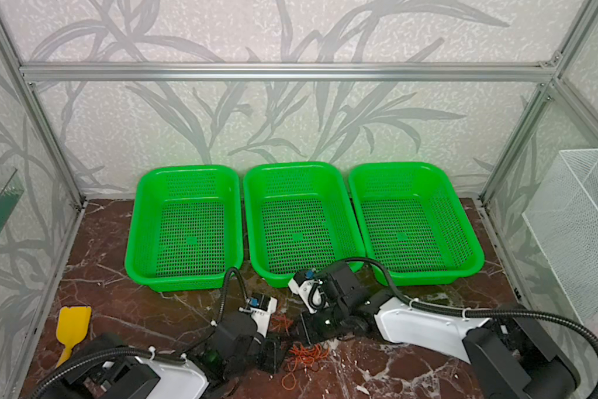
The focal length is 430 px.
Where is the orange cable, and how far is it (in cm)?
(324, 366), 92.0 cm
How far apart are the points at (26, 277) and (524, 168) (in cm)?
127.9
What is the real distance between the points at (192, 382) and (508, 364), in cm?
41.7
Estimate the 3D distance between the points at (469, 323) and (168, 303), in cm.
69.0
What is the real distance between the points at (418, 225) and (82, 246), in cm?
89.9
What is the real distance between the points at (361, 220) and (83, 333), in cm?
69.7
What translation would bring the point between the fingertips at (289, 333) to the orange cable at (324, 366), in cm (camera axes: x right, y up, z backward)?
7.5, -7.1, -0.3
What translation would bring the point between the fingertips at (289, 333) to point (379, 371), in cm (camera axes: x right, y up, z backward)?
19.1, -7.8, 0.5
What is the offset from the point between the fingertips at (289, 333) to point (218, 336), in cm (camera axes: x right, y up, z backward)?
-12.8, 4.3, 20.4
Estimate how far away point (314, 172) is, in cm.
119.1
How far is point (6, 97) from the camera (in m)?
0.95
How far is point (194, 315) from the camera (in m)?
1.00
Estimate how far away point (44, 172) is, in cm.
111.8
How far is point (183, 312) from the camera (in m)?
1.00
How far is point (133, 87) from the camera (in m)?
1.01
